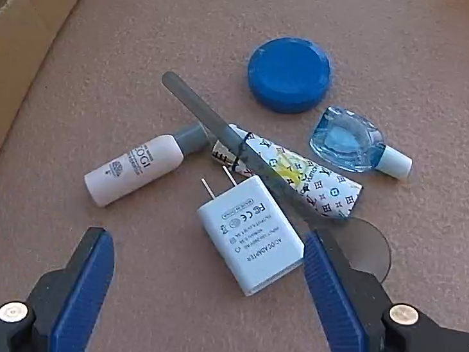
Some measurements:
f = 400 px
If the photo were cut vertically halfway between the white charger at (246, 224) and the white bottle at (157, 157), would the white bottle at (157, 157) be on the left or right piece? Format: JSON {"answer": "left"}
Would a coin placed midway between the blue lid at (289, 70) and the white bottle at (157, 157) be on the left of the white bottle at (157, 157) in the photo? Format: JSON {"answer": "no"}
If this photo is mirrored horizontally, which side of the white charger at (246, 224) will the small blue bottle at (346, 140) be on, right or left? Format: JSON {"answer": "left"}
